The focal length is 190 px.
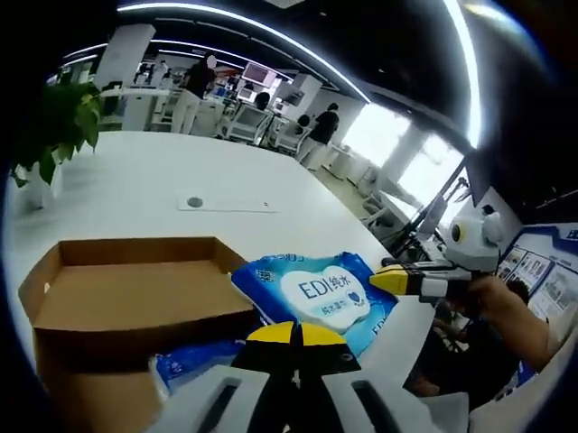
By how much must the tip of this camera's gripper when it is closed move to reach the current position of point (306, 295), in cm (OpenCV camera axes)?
(0.9, -0.3, 1.8)

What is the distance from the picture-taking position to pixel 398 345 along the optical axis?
0.36 m

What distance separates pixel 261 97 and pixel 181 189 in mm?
2271

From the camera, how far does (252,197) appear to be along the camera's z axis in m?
0.55

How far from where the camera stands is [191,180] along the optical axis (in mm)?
465

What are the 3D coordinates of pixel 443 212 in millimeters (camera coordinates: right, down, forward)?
(853, -129, 872)

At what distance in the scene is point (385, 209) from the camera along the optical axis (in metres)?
2.09

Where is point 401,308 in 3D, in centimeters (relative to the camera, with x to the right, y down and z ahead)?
(31.7, 22.6, 49.2)

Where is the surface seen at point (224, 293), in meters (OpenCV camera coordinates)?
(-0.090, 0.072, 0.212)

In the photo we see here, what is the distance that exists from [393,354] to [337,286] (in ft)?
1.09

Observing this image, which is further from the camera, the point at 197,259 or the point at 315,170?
the point at 315,170

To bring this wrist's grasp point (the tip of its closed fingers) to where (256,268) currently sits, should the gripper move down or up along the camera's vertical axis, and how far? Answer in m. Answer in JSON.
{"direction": "up", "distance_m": 0.025}

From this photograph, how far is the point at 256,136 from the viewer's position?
2462 mm

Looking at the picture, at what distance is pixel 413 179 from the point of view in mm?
3538

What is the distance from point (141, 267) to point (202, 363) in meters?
0.17

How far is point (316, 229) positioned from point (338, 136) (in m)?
4.92

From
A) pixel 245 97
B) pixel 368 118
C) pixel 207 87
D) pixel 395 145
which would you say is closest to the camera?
pixel 207 87

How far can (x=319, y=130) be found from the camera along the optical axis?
2.97 m

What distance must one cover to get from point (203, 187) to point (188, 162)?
162mm

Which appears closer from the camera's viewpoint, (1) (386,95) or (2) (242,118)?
(2) (242,118)

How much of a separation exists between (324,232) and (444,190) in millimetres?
747

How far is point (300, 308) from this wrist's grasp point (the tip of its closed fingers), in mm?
5

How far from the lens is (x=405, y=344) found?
37.8 centimetres

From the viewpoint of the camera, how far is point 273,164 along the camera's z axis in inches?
34.19

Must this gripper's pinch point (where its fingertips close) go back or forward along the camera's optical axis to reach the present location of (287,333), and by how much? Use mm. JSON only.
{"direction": "back", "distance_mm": 31}

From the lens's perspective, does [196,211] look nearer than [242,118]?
Yes

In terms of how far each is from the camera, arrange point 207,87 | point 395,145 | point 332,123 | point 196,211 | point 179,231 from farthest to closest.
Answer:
point 395,145
point 332,123
point 207,87
point 196,211
point 179,231
